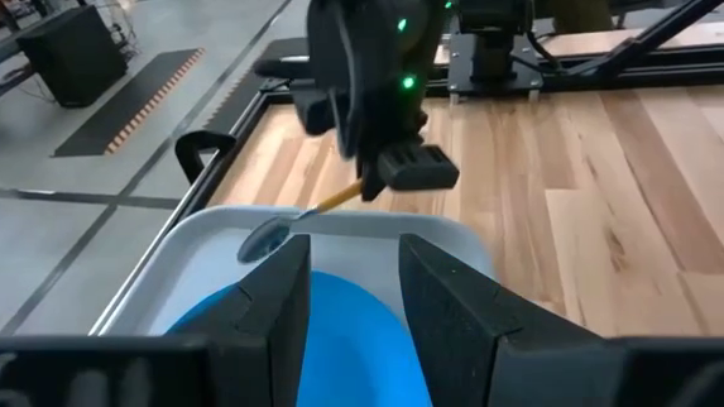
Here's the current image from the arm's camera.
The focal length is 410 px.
L/R offset from the gripper to the spoon	left: 7.5 cm
fingertip advance needed to reach the spoon	32.4 cm
